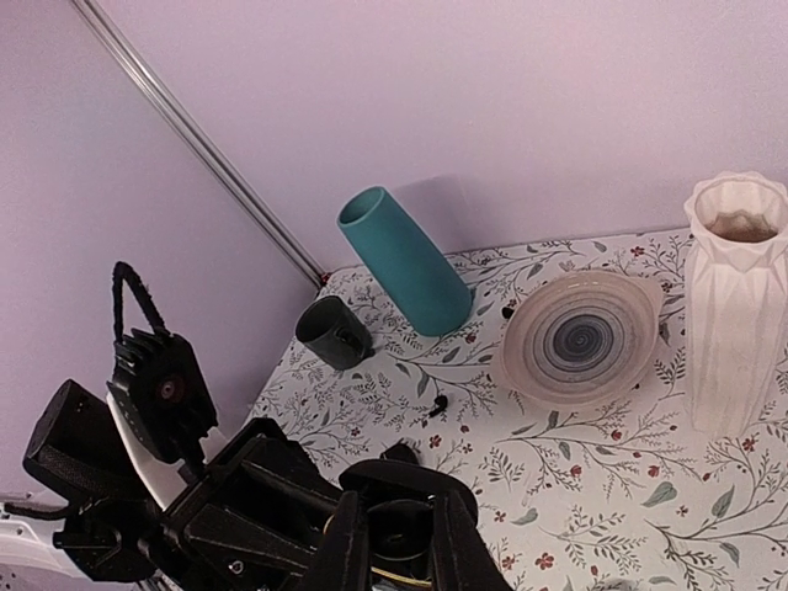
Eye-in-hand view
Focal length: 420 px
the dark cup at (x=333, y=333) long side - 122 millimetres
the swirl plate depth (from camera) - 446 millimetres
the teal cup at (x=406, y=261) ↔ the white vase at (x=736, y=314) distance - 373 millimetres
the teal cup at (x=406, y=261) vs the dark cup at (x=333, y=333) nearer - the teal cup
